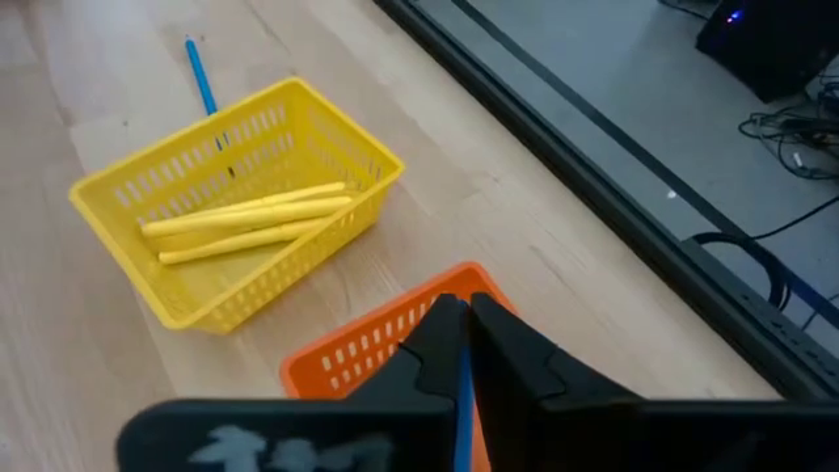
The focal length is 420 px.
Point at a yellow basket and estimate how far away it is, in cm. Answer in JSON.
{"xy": [278, 144], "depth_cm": 30.5}
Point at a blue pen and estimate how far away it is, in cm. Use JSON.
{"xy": [207, 98], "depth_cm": 34.5}
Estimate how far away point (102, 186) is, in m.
0.235
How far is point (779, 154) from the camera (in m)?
1.630
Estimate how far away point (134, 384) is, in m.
0.230
